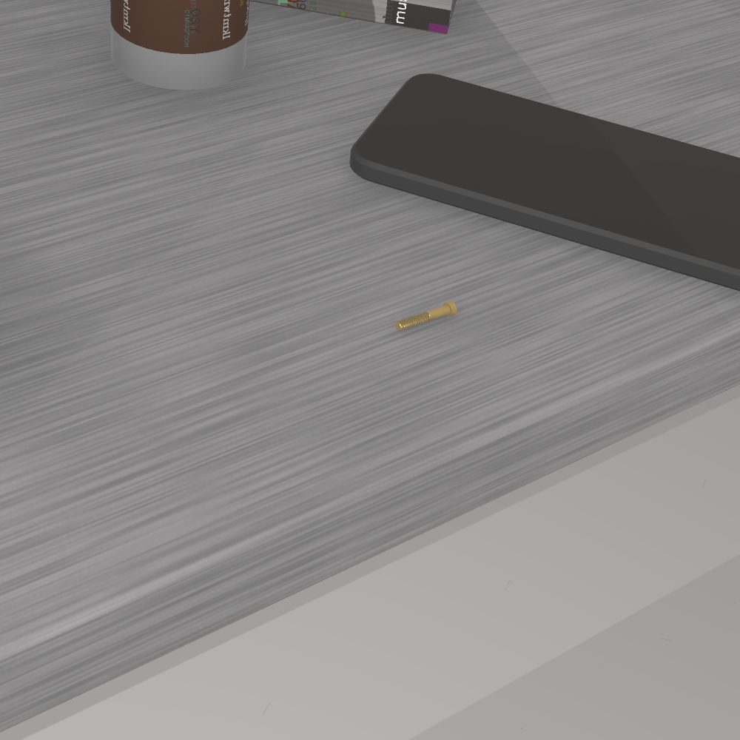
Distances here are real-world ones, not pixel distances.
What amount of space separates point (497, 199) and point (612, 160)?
0.180ft

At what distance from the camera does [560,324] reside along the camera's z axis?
1.515 ft

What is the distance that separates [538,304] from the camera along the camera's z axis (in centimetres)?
46.9

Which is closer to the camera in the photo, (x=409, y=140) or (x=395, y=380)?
(x=395, y=380)

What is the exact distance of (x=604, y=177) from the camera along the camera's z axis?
0.52m

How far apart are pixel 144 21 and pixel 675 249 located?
0.21 meters

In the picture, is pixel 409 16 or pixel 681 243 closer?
pixel 681 243

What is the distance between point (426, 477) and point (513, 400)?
4.1 cm

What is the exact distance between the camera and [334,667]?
1.49m

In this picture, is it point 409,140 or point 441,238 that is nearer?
point 441,238

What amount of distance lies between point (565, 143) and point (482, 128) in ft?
0.10

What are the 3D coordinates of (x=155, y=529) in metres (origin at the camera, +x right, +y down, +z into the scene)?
(-0.055, 0.041, 0.374)

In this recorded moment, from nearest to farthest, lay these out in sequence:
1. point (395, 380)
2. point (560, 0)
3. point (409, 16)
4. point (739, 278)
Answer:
1. point (395, 380)
2. point (739, 278)
3. point (409, 16)
4. point (560, 0)

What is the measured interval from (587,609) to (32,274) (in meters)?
1.22

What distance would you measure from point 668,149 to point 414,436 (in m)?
0.19

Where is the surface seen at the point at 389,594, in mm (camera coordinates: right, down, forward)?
(21, 242, 1571)

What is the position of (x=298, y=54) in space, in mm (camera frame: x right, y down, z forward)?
(-29, -127, 585)

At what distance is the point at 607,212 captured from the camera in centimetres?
50.1

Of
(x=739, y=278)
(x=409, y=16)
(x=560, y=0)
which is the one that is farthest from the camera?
(x=560, y=0)

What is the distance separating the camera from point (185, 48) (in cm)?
54.2

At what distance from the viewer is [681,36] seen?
63.6 cm

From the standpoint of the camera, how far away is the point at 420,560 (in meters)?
1.61

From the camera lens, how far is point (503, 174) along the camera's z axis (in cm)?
51.3
